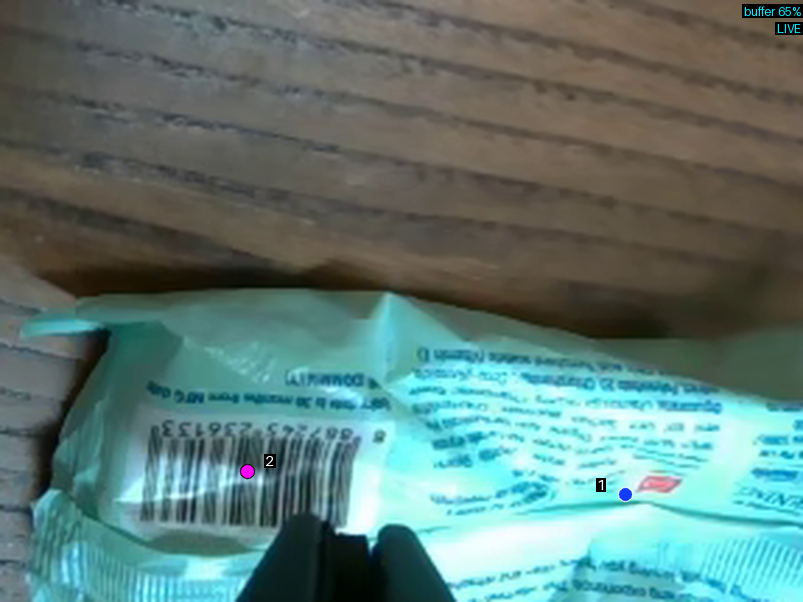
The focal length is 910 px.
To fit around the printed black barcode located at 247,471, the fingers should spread 0.4 inches.
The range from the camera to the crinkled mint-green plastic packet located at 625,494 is 4.9 inches.
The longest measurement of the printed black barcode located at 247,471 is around 0.9 inches.
